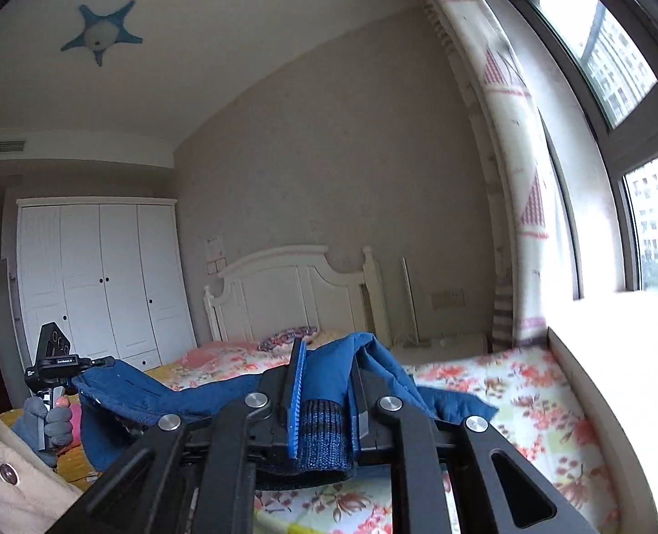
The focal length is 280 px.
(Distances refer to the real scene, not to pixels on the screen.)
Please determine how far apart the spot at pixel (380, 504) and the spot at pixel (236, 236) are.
2.10 meters
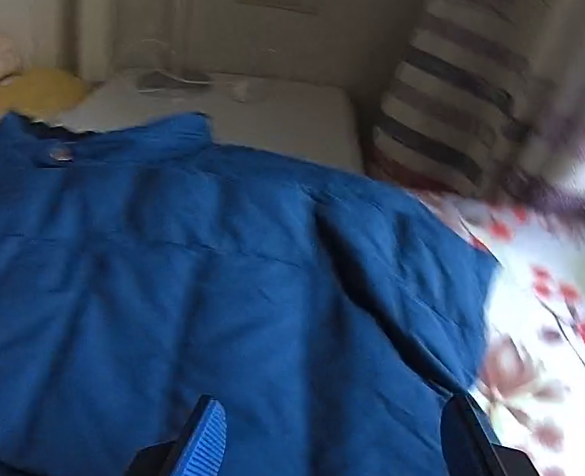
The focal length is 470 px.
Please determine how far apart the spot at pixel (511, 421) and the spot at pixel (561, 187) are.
0.24 meters
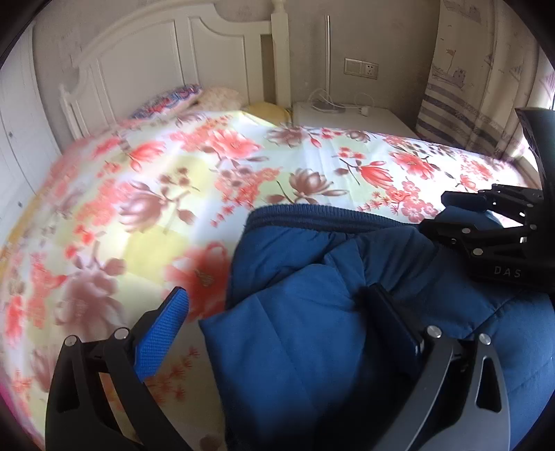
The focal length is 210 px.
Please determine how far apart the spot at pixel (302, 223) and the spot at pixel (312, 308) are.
0.06 meters
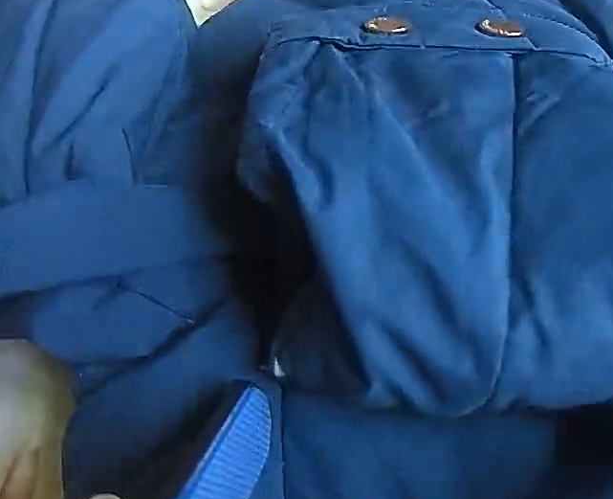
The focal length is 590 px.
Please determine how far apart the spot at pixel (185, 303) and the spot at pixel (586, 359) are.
0.08 meters
